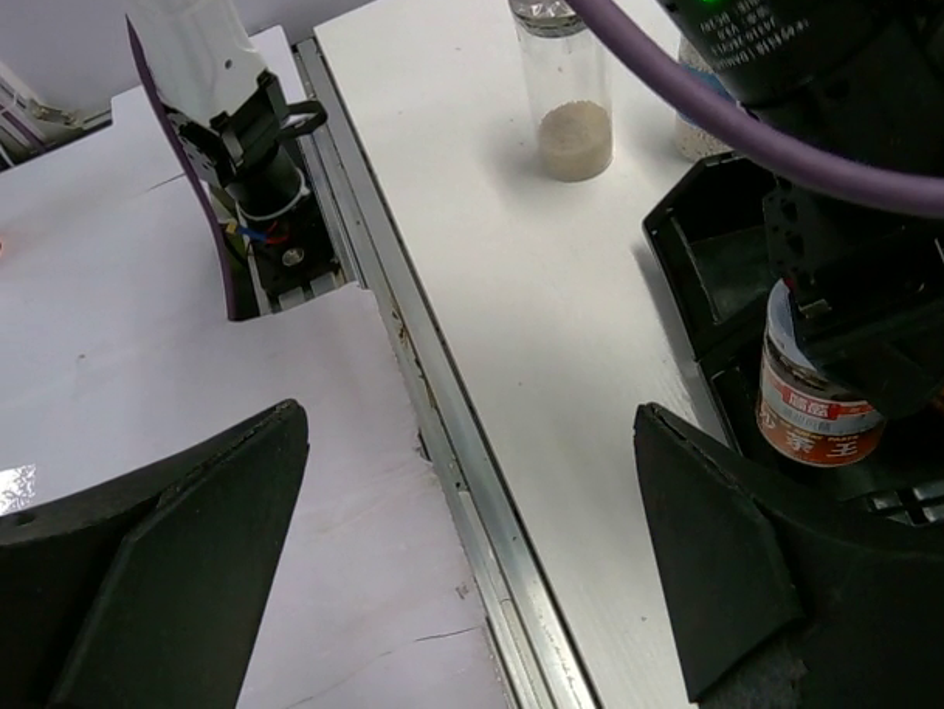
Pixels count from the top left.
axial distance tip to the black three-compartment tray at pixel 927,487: 4.5 cm
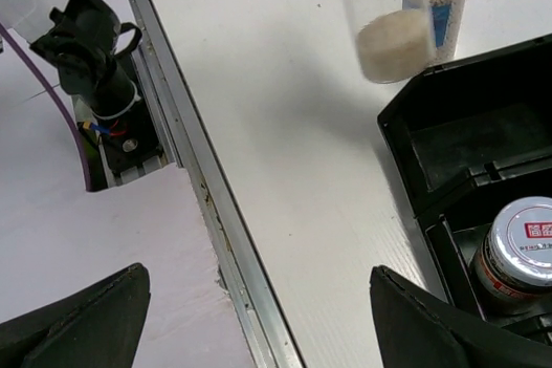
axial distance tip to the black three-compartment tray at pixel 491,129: 26.2 cm
